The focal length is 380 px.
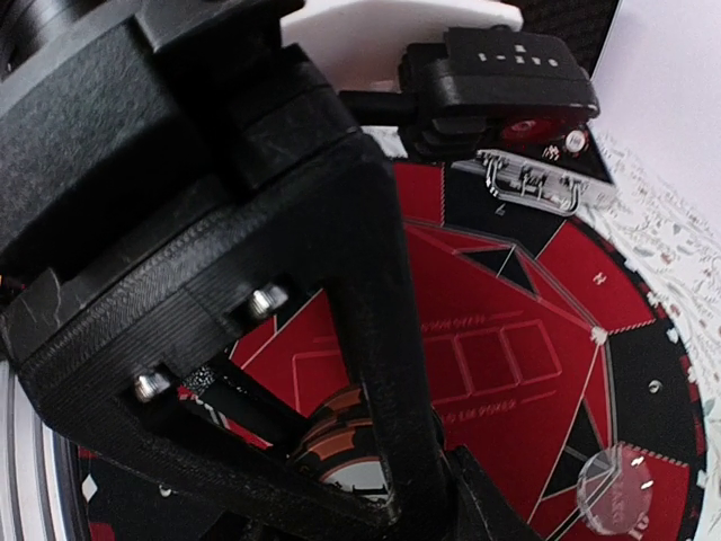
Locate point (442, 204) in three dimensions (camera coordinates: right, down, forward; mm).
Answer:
(74, -59, 347)

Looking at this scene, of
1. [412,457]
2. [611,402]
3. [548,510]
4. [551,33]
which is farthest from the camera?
[551,33]

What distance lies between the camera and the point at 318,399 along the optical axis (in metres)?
0.224

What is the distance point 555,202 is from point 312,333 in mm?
284

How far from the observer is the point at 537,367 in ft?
0.805

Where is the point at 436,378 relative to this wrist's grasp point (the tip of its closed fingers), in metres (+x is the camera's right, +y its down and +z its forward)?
(0.047, 0.019, 0.146)

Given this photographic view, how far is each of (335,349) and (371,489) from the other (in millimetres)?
178

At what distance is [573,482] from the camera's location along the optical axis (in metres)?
0.192

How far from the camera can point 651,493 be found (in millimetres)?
177

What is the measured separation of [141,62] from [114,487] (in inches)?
9.53

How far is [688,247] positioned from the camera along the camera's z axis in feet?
1.152

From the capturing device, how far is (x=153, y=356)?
46mm

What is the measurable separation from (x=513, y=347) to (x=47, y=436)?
334 millimetres

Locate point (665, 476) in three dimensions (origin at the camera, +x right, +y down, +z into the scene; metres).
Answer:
(0.219, 0.150, 0.188)

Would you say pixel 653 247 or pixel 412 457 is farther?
pixel 653 247

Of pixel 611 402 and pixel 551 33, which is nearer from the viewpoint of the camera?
pixel 611 402

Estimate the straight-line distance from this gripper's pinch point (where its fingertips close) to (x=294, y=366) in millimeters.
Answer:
151

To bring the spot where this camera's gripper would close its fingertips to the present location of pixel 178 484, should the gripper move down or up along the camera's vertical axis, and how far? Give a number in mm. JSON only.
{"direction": "up", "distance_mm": 17}

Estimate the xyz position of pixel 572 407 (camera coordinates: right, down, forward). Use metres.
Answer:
(0.146, 0.096, 0.226)

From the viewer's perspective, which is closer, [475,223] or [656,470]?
[656,470]

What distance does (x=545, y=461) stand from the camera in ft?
0.664

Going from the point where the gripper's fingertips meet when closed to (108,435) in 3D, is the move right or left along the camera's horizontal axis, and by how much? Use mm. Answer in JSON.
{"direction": "left", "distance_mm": 40}

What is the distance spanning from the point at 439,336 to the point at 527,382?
0.070 meters

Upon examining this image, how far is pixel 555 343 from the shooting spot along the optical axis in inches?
10.20

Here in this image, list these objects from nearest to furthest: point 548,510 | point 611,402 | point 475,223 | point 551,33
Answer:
point 548,510 → point 611,402 → point 475,223 → point 551,33

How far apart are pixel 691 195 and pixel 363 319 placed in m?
0.599

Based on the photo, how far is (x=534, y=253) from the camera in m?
0.316
